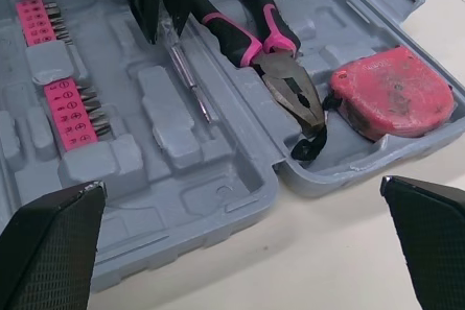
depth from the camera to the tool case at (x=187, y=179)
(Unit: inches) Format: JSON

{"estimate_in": 7.5}

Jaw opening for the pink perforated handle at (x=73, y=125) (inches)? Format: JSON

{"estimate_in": 0.6}

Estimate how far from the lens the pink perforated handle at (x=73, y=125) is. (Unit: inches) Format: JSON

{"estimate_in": 7.7}

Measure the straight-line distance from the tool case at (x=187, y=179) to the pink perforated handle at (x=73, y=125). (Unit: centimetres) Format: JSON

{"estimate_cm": 6.0}

